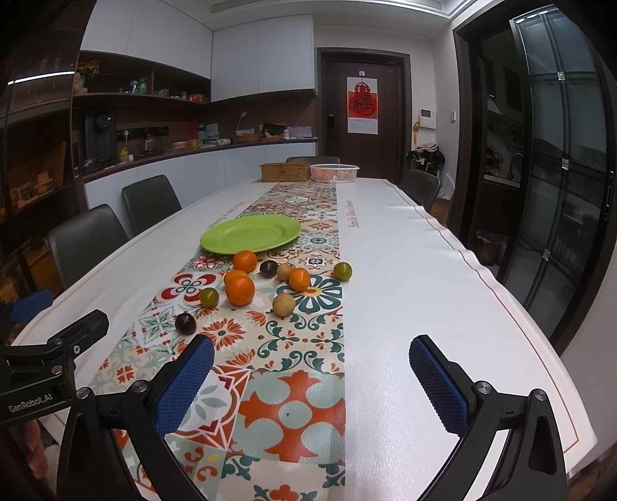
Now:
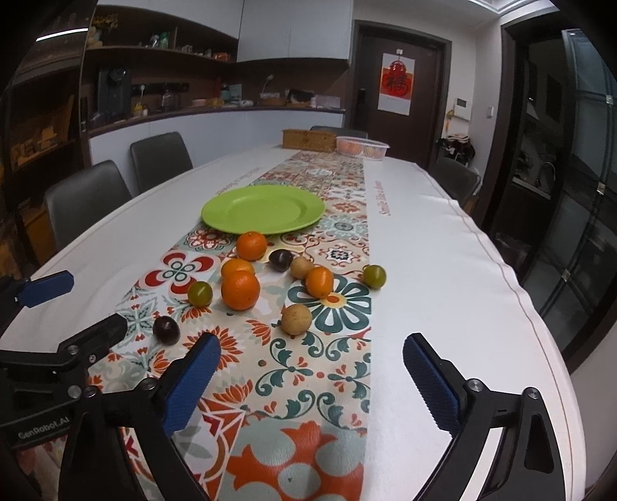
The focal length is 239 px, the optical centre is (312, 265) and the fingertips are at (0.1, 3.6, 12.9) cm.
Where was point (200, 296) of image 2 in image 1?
[209, 298]
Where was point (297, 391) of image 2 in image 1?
[288, 352]
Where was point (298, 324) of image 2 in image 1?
[285, 307]
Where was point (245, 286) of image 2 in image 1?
[244, 285]
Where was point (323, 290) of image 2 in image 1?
[302, 284]
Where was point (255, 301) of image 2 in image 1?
[251, 298]
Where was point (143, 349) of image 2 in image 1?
[167, 341]
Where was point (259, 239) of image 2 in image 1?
[250, 255]
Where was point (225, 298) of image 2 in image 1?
[229, 297]
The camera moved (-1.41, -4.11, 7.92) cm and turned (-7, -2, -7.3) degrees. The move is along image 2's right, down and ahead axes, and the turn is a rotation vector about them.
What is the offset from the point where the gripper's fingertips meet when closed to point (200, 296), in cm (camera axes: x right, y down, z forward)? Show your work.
In image 1: (209, 298)
Lens distortion: small
With the camera's turn undone = (209, 298) rotated by (7, 2, 7.3) degrees = (218, 256)
Disparity in y = 256 - 296 = -40 px
Pixels from centre = 256 - 265 = -9 px
Depth = (focal length × move down - pixels from centre × move ahead) / disparity = (239 × (-4.11) - (-9) × 7.92) / (-40) = (-982.29 - (-71.28)) / (-40) = -911.01 / (-40) = 22.8 cm
Right of the camera ≈ -11.7 cm
Down from the camera ≈ 3.3 cm
Offset = (right, down, depth) - fingertips = (-11.7, 3.3, 22.8) - (0.1, 3.6, 12.9) = (-11.8, -0.3, 9.9) cm
Between the fingers? no
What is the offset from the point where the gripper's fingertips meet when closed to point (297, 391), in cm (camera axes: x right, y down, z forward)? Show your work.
In image 1: (288, 352)
Lens distortion: too large to triangulate
Depth by eye ≈ 16.9 cm
Right of the camera ≈ -1.2 cm
Down from the camera ≈ 9.9 cm
Offset = (right, down, depth) - fingertips = (-1.2, 9.9, 16.9) - (0.1, 3.6, 12.9) = (-1.3, 6.3, 4.0) cm
Between the fingers? no
